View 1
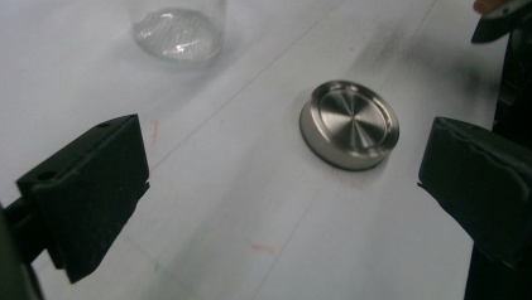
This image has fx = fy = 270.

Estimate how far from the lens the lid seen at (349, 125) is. 7.7 inches
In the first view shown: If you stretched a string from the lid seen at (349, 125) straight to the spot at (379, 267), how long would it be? 3.7 inches
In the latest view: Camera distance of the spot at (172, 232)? 5.9 inches
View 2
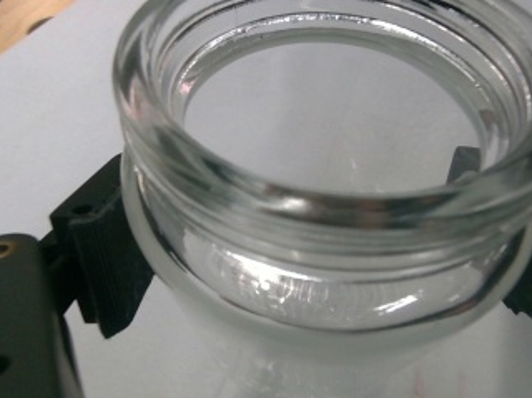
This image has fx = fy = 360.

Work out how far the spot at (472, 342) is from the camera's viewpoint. 7.5 inches
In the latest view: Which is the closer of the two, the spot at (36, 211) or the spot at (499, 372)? The spot at (499, 372)
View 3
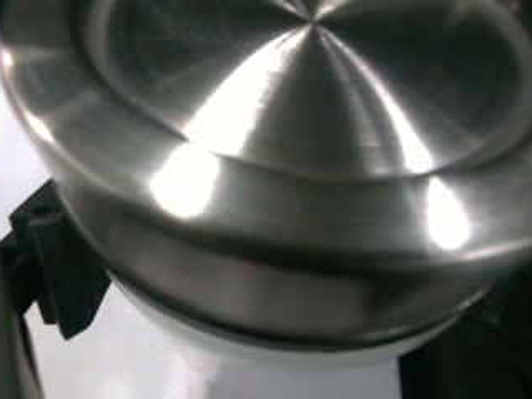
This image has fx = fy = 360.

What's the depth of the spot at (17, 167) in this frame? 9.1 inches
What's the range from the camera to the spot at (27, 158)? 9.2 inches
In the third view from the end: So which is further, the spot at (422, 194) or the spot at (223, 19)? The spot at (223, 19)
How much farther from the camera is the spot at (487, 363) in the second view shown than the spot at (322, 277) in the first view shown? 1.2 inches
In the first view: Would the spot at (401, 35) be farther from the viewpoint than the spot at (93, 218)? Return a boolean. True
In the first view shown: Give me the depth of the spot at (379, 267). 6.5 inches
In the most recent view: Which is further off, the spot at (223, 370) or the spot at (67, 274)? The spot at (223, 370)
